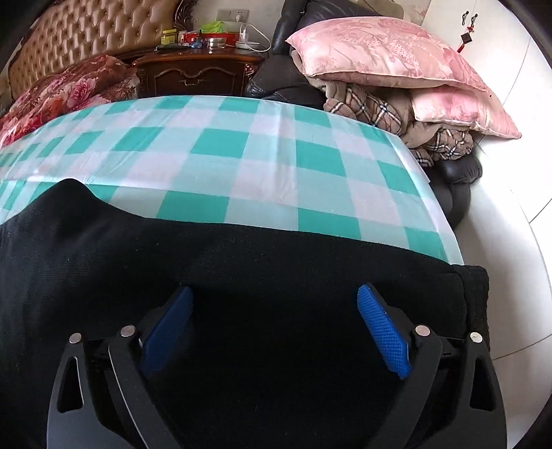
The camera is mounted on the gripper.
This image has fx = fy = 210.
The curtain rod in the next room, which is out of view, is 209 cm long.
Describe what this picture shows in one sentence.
A gripper with blue-padded fingers is over black fabric on a surface covered with a checked cloth, with a wooden nightstand, a tufted headboard and a pile of pink pillows behind.
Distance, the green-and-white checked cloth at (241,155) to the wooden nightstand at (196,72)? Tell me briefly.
They're about 79cm apart.
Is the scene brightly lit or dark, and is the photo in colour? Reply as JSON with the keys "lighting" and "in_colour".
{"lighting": "bright", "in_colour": true}
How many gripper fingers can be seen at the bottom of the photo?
There are two gripper fingers.
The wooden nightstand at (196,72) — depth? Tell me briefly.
It's about 66cm away.
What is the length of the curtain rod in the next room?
The curtain rod is 209 cm long.
